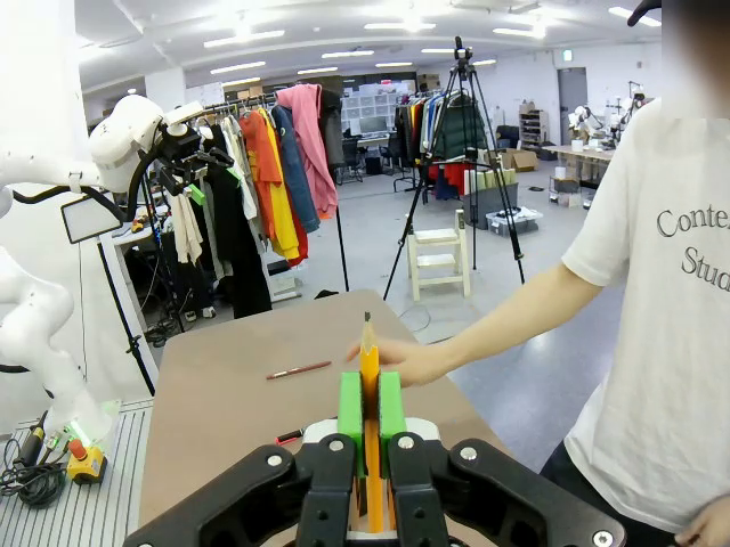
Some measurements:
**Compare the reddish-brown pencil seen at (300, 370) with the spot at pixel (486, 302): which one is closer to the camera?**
the reddish-brown pencil seen at (300, 370)

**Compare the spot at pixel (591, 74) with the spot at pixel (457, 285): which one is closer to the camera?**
the spot at pixel (457, 285)

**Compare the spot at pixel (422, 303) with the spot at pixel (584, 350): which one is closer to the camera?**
the spot at pixel (584, 350)

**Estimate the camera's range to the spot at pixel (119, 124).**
66 cm

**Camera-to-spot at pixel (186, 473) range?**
61 cm

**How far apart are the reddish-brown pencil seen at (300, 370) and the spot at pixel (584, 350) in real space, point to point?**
197 cm

